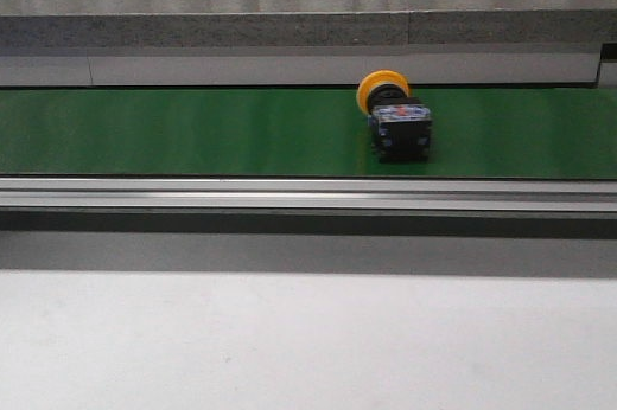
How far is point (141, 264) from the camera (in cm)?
38.9
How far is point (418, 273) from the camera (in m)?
0.376
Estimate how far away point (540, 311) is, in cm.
34.2
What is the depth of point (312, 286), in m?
0.367
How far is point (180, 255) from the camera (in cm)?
39.8
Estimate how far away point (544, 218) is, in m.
0.428
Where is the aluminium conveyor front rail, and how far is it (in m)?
(128, 194), 0.369 m
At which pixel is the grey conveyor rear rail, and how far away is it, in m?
(611, 64), 0.672 m
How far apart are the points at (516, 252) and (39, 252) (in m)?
0.326
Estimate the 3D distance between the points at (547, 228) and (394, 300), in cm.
14.0
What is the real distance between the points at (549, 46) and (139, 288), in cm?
52.3
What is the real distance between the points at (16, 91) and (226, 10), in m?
0.245
